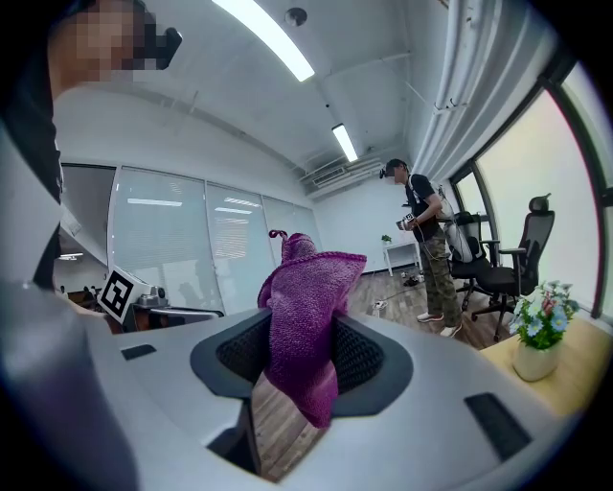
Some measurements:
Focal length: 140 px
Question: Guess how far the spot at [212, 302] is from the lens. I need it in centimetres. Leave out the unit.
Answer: 148.9

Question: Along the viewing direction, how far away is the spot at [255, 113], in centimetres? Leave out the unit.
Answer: 189.2

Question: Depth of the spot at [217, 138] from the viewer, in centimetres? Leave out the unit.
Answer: 197.4

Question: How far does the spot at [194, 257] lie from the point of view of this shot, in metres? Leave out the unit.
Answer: 1.457

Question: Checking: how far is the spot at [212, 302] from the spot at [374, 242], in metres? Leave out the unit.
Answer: 3.983

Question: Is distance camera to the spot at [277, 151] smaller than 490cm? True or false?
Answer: true

